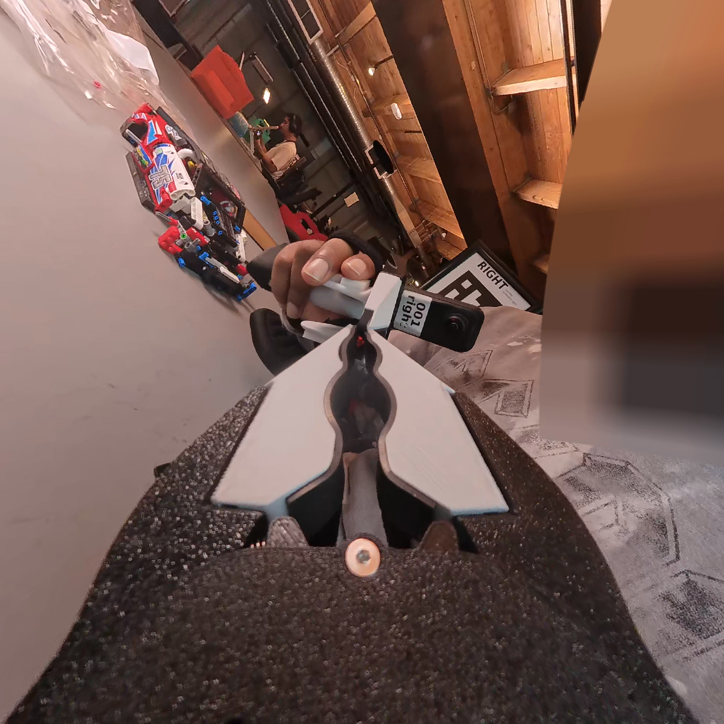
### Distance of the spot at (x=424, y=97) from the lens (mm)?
3857 mm

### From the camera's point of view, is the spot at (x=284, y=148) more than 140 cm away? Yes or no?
Yes

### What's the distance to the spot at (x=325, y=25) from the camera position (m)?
4.996 m

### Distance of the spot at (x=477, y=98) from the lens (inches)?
132.0 in

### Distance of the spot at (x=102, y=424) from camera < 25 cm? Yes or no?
Yes

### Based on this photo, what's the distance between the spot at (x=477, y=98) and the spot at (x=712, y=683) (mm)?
4570 mm

